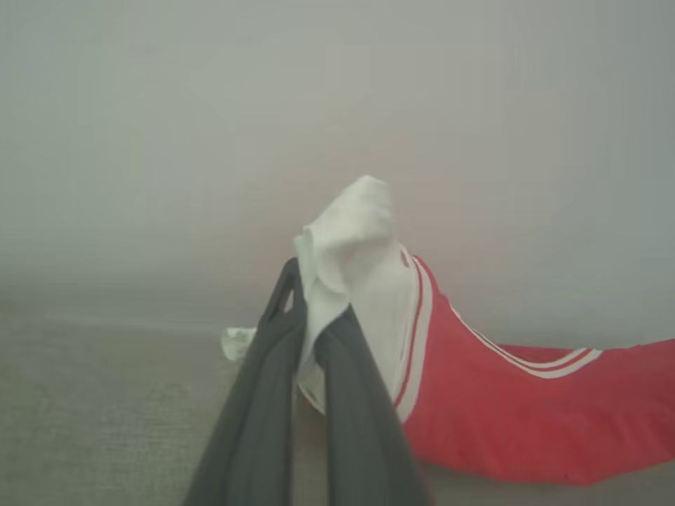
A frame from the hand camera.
Of point 505,267 and point 86,429, the shallower in depth is point 86,429.
The depth at point 355,17 is 0.273m.
Seen from the camera, point 306,25 lies at a depth of 0.271m.
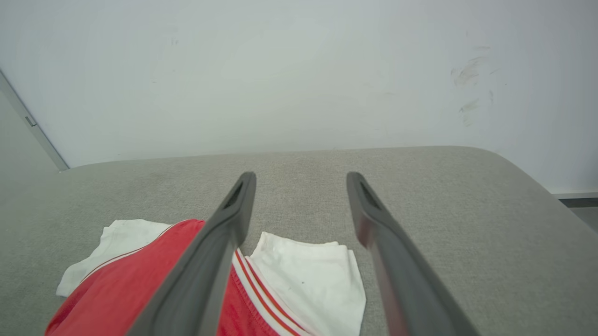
Of point 59,63 and point 520,175, the shallower in depth is point 520,175.
The depth at point 532,82 is 0.537m.
Seen from the camera, point 293,294 lies at a depth of 0.233m.
